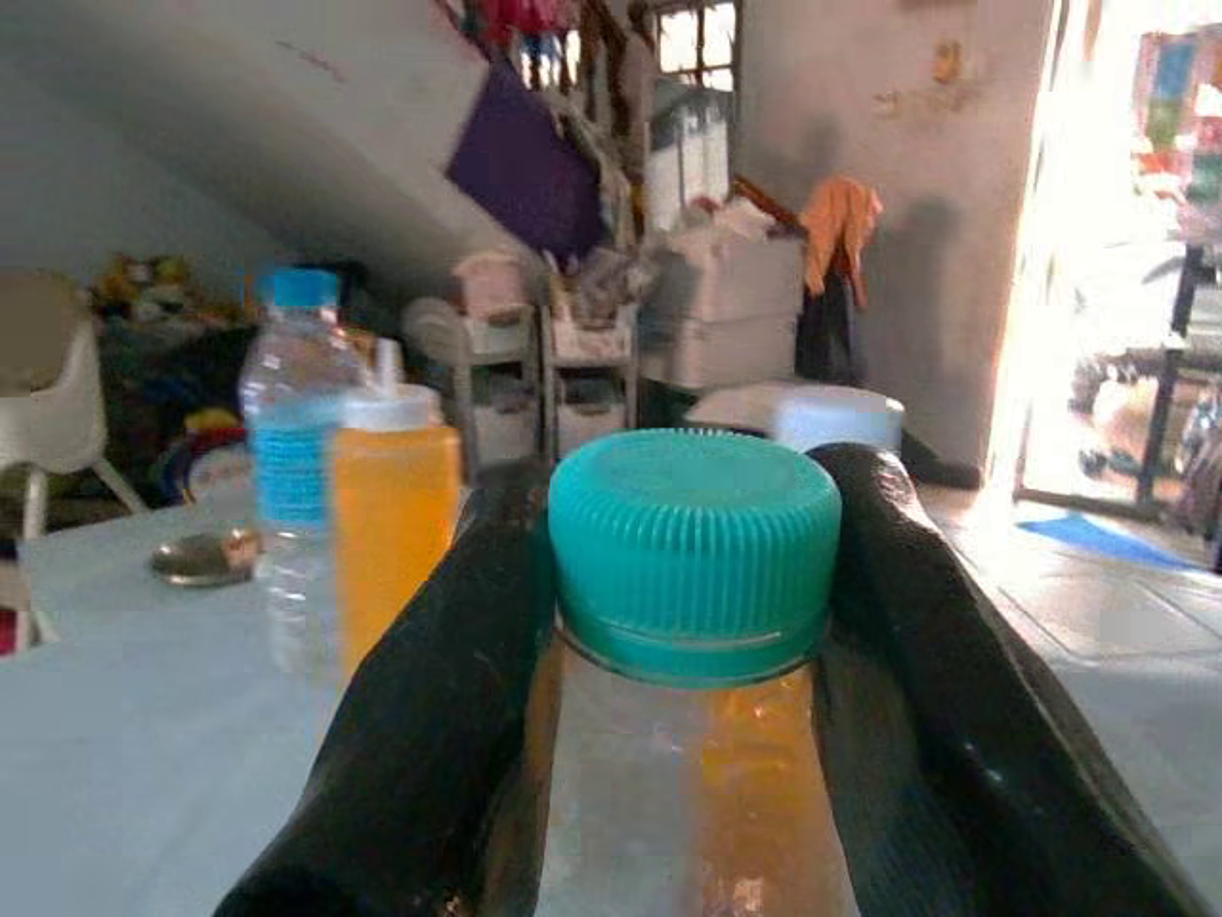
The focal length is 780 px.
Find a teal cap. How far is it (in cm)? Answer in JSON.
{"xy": [695, 551], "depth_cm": 6.8}
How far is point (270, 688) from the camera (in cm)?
41.3
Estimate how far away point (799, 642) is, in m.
0.07
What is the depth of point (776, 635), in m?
0.07
